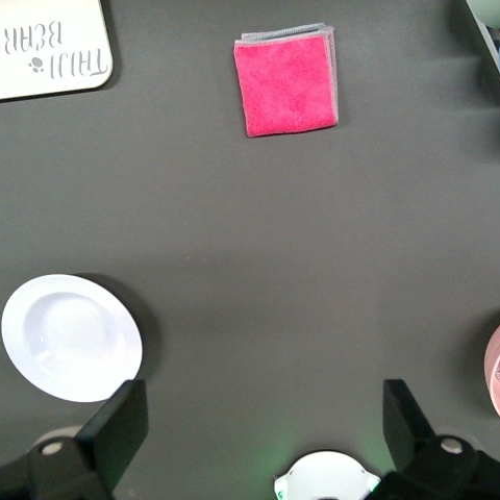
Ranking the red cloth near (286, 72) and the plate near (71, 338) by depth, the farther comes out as the plate.
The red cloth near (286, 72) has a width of 12 cm.
